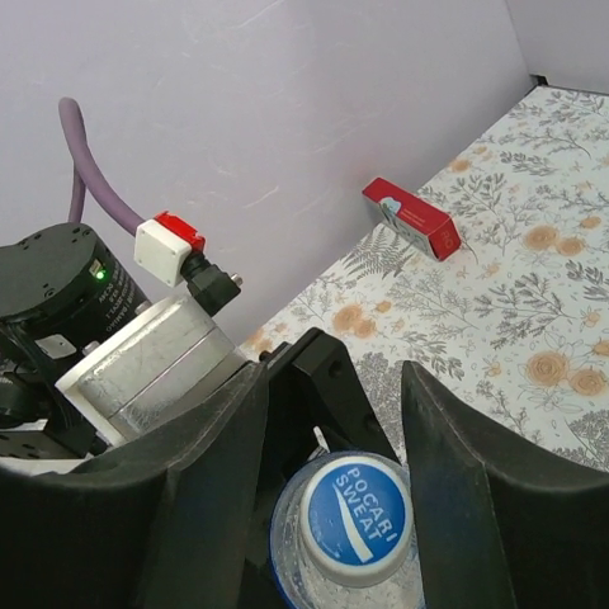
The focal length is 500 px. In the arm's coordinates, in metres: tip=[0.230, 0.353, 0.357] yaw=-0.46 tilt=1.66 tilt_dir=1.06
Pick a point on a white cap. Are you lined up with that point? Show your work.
White cap: pixel (355, 501)
Where the gripper would land if lowered straight down: below the picture
Error right in the picture ≈ 0.003 m
Error up in the picture ≈ -0.038 m, after correcting for the viewing angle (in raw pixels, the point is above the landing spot)
Picture right, in the arm's axes = (cos(yaw), sin(yaw)) = (cos(-0.46), sin(-0.46)) = (0.896, -0.444)
Picture up, in the arm's axes = (-sin(yaw), cos(yaw)) = (0.444, 0.896)
Move = error right × picture right + error up × picture up = 0.003 × (0.896, -0.444) + (-0.038) × (0.444, 0.896) = (-0.014, -0.035) m
Target = tip + move = (0.230, 0.353) + (-0.014, -0.035) = (0.216, 0.318) m
Length of the move = √((-0.014)² + (-0.035)²) = 0.038 m
Lined up (within 0.02 m)? 0.038 ≥ 0.02, so no
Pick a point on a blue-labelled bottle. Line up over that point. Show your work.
Blue-labelled bottle: pixel (341, 529)
Where the gripper would land if lowered straight down: below the picture
Error right in the picture ≈ -0.002 m
Error up in the picture ≈ -0.044 m, after correcting for the viewing angle (in raw pixels, the point is above the landing spot)
Picture right, in the arm's axes = (cos(yaw), sin(yaw)) = (cos(-0.46), sin(-0.46)) = (0.896, -0.444)
Picture up, in the arm's axes = (-sin(yaw), cos(yaw)) = (0.444, 0.896)
Move = error right × picture right + error up × picture up = -0.002 × (0.896, -0.444) + (-0.044) × (0.444, 0.896) = (-0.021, -0.039) m
Target = tip + move = (0.230, 0.353) + (-0.021, -0.039) = (0.209, 0.314) m
Length of the move = √((-0.021)² + (-0.039)²) = 0.044 m
Lined up to begin with (within 0.02 m)? 0.044 ≥ 0.02, so no
